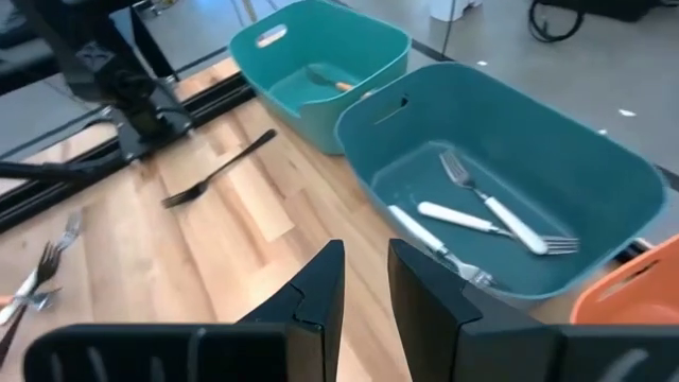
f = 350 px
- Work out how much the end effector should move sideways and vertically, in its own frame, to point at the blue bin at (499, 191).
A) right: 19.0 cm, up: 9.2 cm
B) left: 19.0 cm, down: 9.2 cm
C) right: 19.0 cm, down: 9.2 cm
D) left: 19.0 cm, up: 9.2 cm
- C)
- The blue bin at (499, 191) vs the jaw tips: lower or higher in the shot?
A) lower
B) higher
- B)
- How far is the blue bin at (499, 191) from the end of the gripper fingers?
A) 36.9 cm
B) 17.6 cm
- A)
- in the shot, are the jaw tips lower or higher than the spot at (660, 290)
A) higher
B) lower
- A)
